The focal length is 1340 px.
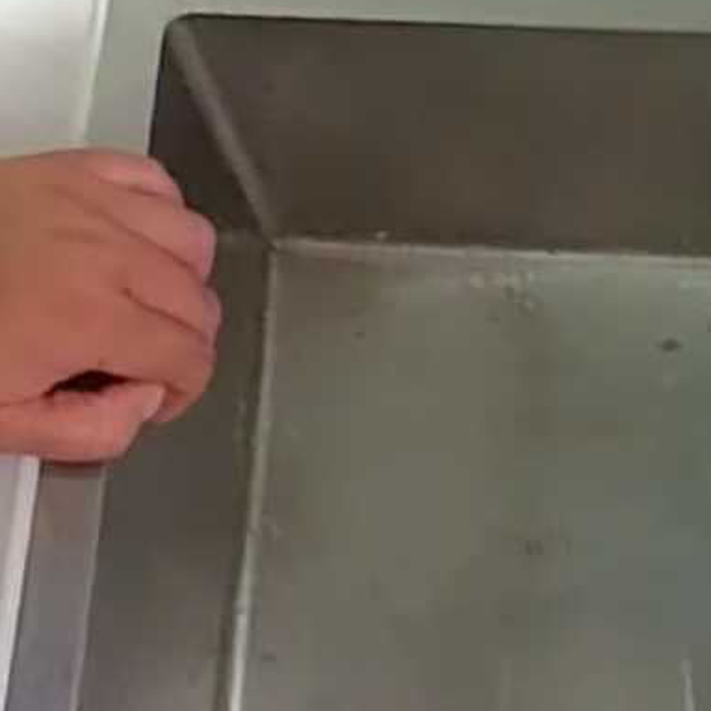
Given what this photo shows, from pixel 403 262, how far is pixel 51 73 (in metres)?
0.214

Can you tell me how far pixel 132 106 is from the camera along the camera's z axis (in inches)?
20.23

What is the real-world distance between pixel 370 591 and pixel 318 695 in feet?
0.174

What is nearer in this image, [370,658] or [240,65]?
[240,65]

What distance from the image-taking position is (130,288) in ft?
1.448

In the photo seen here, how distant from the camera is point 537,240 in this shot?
64.6 cm

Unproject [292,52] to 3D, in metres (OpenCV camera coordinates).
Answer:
(-0.024, -0.116, 0.520)

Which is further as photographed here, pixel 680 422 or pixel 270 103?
pixel 680 422

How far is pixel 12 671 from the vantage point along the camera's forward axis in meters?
0.436

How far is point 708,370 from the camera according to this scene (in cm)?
63.5

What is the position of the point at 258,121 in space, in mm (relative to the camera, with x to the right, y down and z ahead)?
(-40, -99, 573)

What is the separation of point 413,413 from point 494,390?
0.135ft

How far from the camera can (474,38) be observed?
1.632 ft

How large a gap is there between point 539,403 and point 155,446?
0.627ft

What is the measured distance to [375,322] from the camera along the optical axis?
25.87 inches

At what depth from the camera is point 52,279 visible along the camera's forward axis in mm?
434

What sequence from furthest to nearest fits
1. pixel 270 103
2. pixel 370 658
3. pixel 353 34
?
pixel 370 658
pixel 270 103
pixel 353 34

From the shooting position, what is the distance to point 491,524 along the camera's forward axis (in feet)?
2.070

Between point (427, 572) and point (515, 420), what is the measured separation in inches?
3.35

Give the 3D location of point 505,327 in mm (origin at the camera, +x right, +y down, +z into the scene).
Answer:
(74, -14, 654)

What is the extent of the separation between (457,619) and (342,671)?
5.8 cm

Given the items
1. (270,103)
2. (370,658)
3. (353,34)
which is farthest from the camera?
(370,658)

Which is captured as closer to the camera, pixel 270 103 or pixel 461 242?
pixel 270 103
